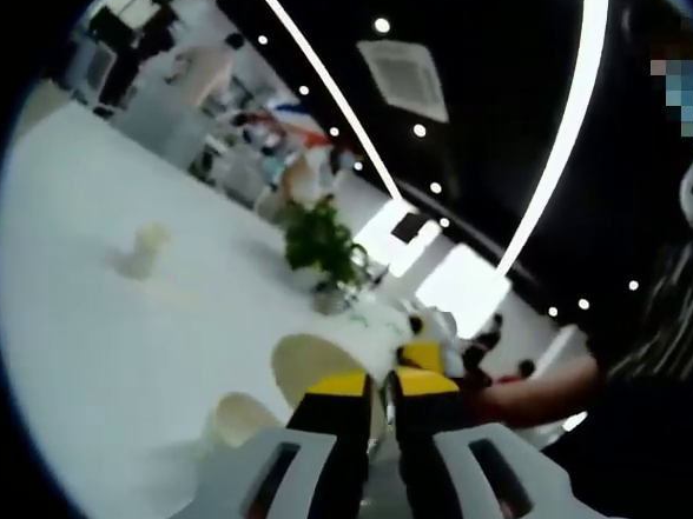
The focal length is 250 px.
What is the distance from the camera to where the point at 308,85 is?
4.37 metres

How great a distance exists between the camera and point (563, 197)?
2041mm

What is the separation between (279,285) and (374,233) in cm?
524.3

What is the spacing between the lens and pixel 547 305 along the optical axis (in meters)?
4.06

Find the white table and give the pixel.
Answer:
[91, 350]

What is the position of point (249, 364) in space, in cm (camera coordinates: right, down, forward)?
(-17.6, 18.1, 39.2)

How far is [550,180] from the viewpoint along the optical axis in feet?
5.63

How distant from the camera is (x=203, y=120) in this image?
0.89 meters

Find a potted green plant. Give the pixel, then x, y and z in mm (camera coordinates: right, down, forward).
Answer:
(323, 246), at (-75, -42, 824)

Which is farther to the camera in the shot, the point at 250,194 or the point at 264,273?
the point at 250,194

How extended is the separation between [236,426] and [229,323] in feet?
1.03

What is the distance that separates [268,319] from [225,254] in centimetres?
24.7

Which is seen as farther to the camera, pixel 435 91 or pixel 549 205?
pixel 549 205

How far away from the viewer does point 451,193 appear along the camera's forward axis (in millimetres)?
4099

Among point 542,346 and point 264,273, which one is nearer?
point 264,273

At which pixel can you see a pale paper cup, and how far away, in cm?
[312, 367], 11.0 cm

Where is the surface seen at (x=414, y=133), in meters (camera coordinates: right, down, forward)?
(0.988, -1.936, 3.391)

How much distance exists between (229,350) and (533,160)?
9.813 ft

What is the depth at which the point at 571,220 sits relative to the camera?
2.18 metres

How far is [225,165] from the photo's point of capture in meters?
2.32
